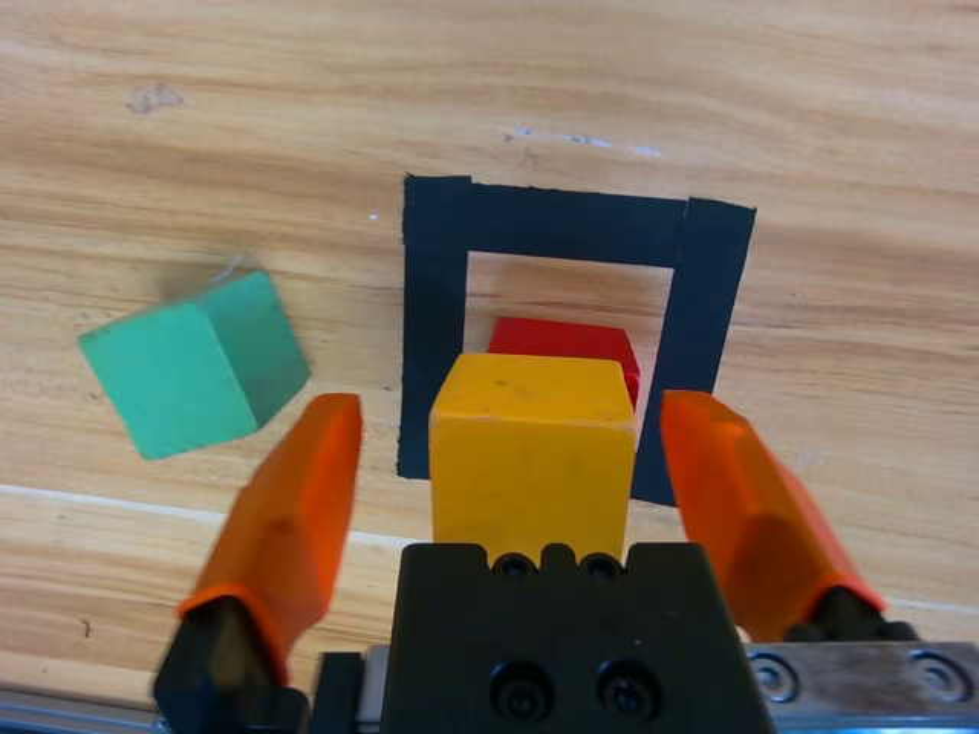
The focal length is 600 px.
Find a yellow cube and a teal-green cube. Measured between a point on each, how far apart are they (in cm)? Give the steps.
Yellow cube: at (531, 442), depth ~ 11.6 cm
Teal-green cube: at (195, 370), depth ~ 16.2 cm
Gap across the image ~ 8.9 cm
Depth gap = 16.2 - 11.6 = 4.6 cm
Straight-line distance = sqrt(gap across the image**2 + depth gap**2) = sqrt(8.9**2 + 4.6**2) = 10.0 cm
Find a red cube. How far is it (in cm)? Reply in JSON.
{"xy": [539, 337], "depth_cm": 17.5}
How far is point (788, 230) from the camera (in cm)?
17.2
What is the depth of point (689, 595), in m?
0.072
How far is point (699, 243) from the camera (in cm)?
17.6
